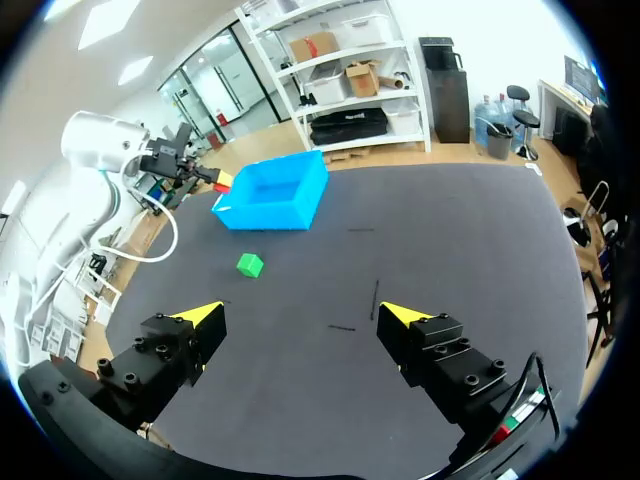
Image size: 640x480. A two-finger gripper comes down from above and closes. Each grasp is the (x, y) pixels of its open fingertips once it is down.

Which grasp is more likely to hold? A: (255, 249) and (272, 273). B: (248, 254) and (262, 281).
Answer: B

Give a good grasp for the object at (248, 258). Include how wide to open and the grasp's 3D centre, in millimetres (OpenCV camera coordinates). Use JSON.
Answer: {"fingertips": [[245, 279], [260, 256]], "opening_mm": 51, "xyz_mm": [-100, 63, 370]}

